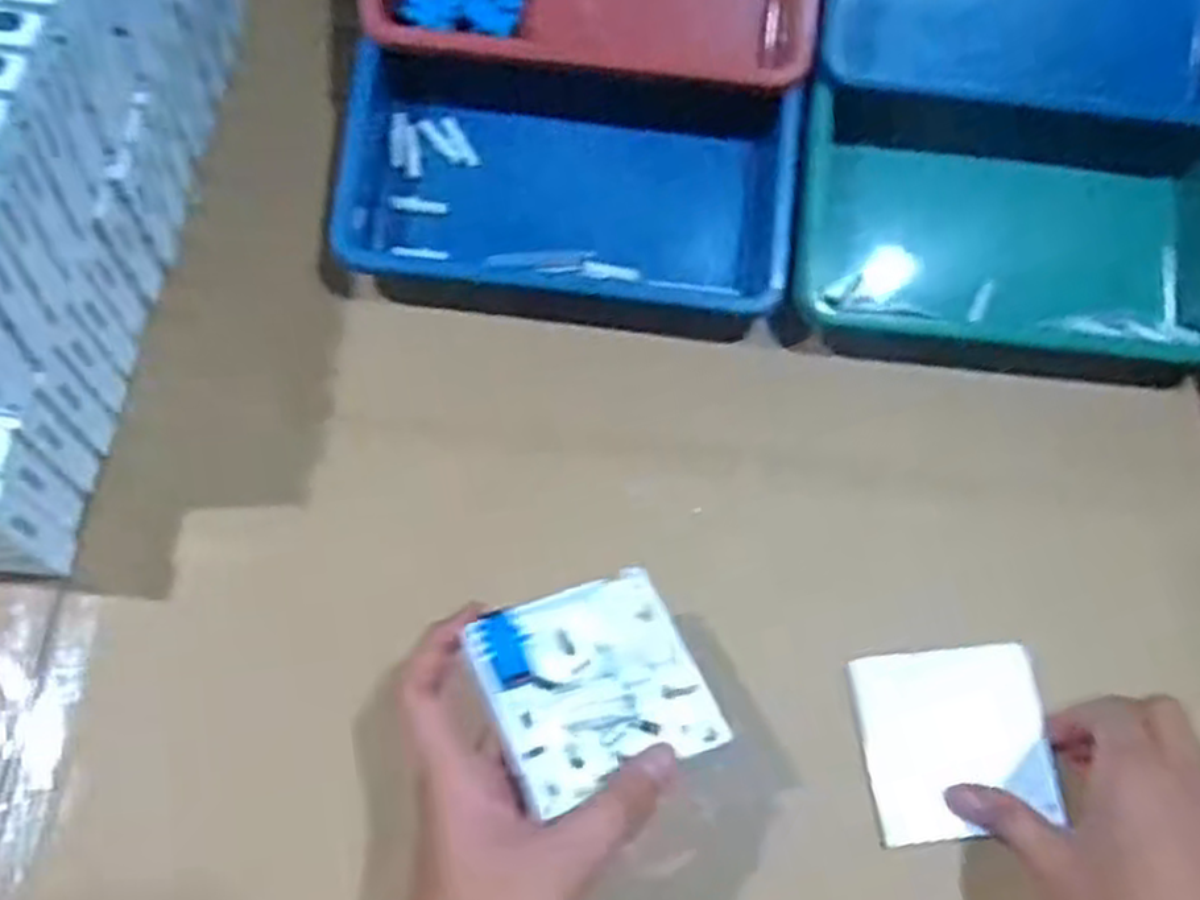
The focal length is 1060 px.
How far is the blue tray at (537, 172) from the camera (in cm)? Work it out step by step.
Opposite edges: (336, 169), (790, 219)
Real size ≈ 25.0 cm
Size in the image = √((790 - 336)² + (219 - 169)²) = 457 px
Distance = focal length · real size / size in the image = 1060 · 25.0 / 457 = 58.0 cm
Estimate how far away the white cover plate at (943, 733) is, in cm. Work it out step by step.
Opposite edges: (935, 649), (970, 839)
Real size ≈ 9.2 cm
Size in the image = √((970 - 935)² + (839 - 649)²) = 193 px
Distance = focal length · real size / size in the image = 1060 · 9.2 / 193 = 50.5 cm
